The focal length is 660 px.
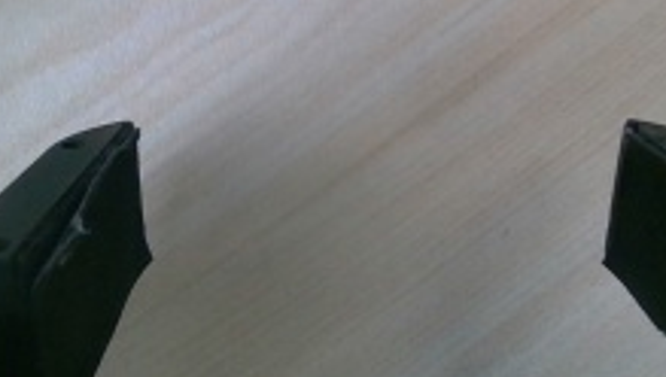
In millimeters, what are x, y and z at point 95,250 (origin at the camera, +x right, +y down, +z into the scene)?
(-29, 8, 81)

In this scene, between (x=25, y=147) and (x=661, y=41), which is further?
(x=661, y=41)

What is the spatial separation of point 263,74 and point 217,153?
18mm

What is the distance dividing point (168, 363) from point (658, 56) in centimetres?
12.6

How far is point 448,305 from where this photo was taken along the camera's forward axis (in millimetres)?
144

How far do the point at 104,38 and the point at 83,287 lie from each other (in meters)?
0.065

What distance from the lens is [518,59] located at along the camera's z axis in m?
0.144

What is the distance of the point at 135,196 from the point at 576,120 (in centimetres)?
9.9

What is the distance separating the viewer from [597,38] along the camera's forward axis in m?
0.147

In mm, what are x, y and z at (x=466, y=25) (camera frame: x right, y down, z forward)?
(29, -35, 141)

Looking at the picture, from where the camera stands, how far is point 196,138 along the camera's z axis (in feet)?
0.429

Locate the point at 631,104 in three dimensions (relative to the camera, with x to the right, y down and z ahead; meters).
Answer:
(0.067, -0.019, 0.150)

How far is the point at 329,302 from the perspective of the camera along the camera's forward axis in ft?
0.455

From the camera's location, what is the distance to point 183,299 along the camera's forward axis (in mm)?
133

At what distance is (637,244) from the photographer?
9.5cm

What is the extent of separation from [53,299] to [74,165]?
0.74 inches

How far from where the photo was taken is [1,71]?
12.2 centimetres

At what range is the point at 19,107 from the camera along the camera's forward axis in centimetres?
12.4

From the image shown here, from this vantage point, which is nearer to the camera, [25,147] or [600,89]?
[25,147]

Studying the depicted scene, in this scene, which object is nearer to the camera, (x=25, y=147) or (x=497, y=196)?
(x=25, y=147)
